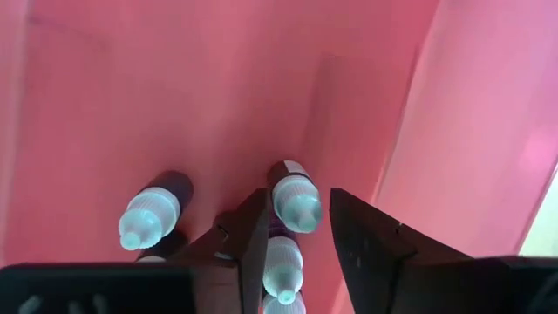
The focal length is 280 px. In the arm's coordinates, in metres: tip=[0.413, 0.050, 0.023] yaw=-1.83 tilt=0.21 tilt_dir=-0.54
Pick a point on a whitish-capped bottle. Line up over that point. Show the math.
Whitish-capped bottle: pixel (294, 202)
Going straight down, the gripper lands at: (305, 206)
Offset right in the image: about -0.005 m
Offset up in the image: about 0.005 m
Image right, in the arm's axes = (cos(yaw), sin(yaw)) = (cos(-1.83), sin(-1.83)) = (-0.256, -0.967)
Image up, in the arm's axes = (-sin(yaw), cos(yaw)) = (0.967, -0.256)
Move = offset right * image right + offset up * image up = -0.005 * (-0.256, -0.967) + 0.005 * (0.967, -0.256) = (0.006, 0.004) m
Target = tip + move = (0.413, 0.050) + (0.006, 0.004) = (0.419, 0.054) m
Length of the move = sqrt(0.006^2 + 0.004^2) = 0.007 m
Lined up before the move (within 0.02 m)? 0.007 < 0.02, so yes
